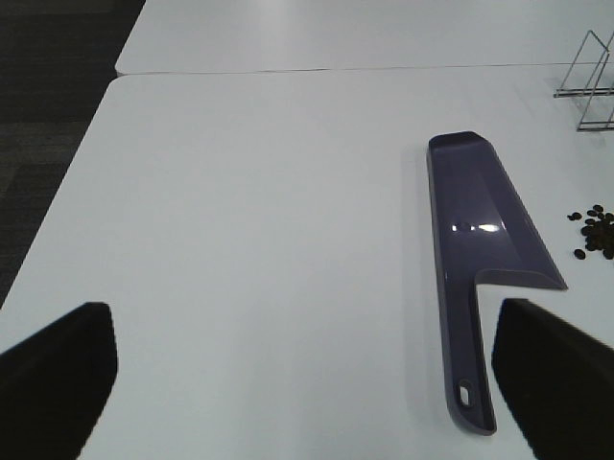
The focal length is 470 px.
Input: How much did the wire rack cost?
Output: The photo can't show its price.
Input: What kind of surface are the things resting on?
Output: A plain white tabletop.
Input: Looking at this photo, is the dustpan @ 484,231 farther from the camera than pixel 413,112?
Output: no
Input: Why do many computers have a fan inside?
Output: The fan moves air through the computer to keep its parts from overheating.
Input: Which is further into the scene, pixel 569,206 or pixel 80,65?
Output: pixel 80,65
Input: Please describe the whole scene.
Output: A mostly empty white surface has a glossy dark navy item with a long handle on its right side. Near the right edge are a cluster of small dark pieces and part of a wire rack. The black tips of a gripper show at the lower left and lower right.
